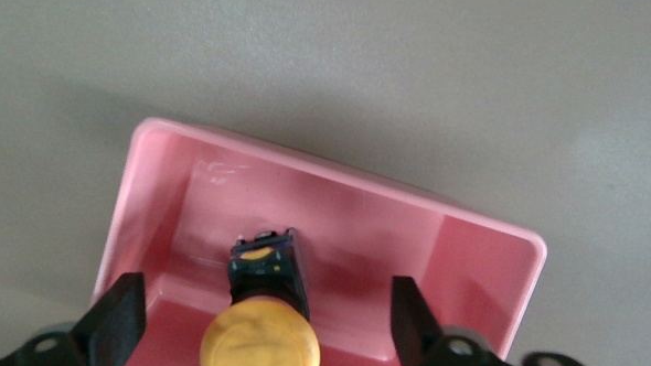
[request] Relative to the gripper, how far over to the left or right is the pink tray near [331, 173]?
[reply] 21 millimeters to the right.
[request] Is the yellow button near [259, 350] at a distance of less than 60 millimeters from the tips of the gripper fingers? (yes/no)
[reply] Yes.
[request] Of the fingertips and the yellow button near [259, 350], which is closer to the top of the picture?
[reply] The fingertips.
